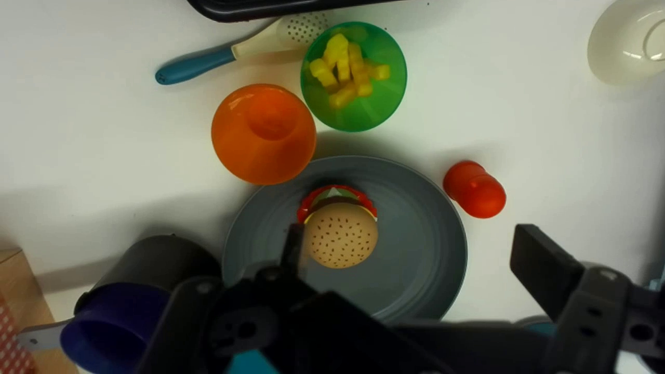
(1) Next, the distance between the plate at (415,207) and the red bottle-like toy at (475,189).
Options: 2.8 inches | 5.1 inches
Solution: 2.8 inches
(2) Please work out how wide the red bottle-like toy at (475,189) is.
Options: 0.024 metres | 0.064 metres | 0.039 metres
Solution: 0.039 metres
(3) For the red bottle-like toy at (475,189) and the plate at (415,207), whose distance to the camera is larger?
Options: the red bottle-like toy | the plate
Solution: the plate
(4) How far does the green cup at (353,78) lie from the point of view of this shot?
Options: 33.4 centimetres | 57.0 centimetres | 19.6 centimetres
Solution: 33.4 centimetres
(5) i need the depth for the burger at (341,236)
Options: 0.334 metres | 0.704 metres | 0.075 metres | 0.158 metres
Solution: 0.334 metres
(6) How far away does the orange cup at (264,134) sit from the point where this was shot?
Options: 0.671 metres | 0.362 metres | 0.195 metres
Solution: 0.362 metres
